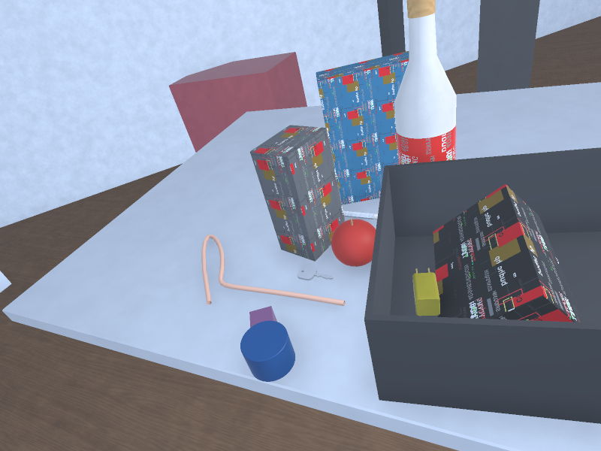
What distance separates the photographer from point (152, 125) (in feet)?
8.464

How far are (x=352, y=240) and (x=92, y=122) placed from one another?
8.184 ft

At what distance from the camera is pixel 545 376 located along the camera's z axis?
29.9 centimetres

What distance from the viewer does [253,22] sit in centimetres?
249.4

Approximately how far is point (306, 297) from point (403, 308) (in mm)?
124

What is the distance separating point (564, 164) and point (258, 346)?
41.1cm

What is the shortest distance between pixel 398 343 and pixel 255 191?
0.530 metres

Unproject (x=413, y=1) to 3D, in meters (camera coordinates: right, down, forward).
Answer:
(0.124, -0.245, 0.416)

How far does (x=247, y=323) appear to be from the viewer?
496mm

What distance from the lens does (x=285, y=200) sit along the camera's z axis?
524 millimetres

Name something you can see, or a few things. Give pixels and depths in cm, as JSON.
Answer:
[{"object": "cylinder", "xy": [268, 351], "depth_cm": 40.5}, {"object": "box", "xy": [300, 189], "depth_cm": 50.2}]

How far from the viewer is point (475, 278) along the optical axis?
372 millimetres

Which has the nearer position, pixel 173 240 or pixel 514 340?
pixel 514 340

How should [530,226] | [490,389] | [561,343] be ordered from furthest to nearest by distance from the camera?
[530,226], [490,389], [561,343]

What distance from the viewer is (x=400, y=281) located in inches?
19.39

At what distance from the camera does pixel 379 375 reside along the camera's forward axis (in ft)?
1.150

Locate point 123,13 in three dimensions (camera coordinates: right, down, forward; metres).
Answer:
(-1.037, -1.240, 2.233)

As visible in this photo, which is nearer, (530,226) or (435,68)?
(530,226)
